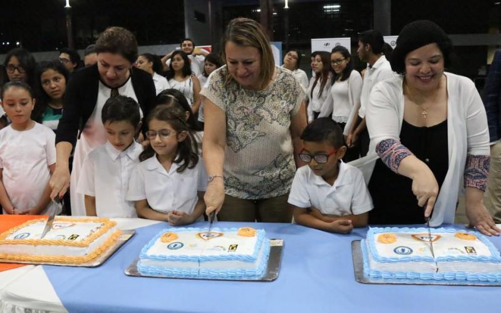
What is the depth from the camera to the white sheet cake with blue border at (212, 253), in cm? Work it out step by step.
Edges: (139, 254), (269, 253)
True size across the line of sight ≈ 36.7 cm
Apparent size = √((269 - 139)² + (254 - 253)²) = 130 px
Focal length ≈ 440 px
Distance = focal length × true size / apparent size = 440 × 36.7 / 130 = 124.2 cm
